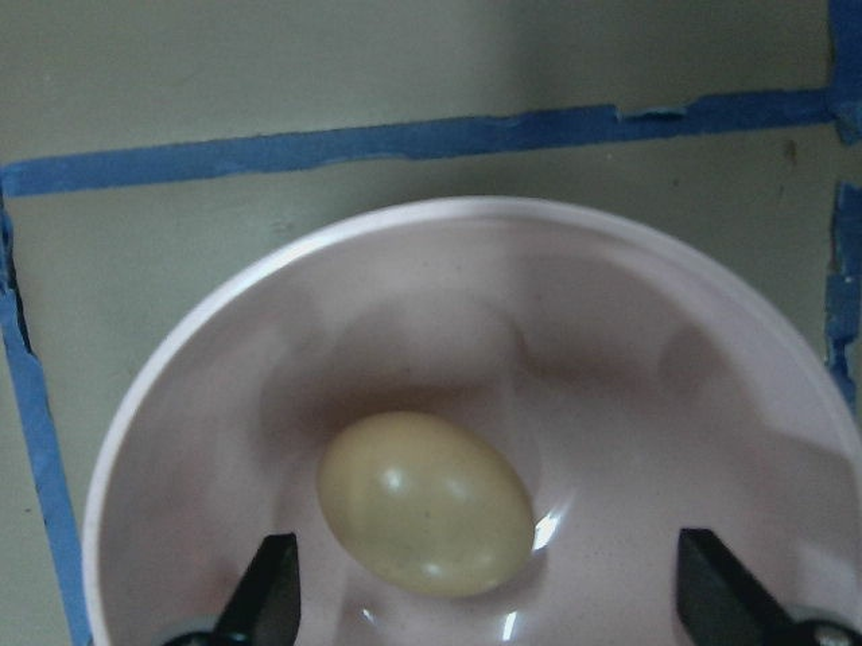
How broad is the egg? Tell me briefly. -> Looks like 5.7cm.
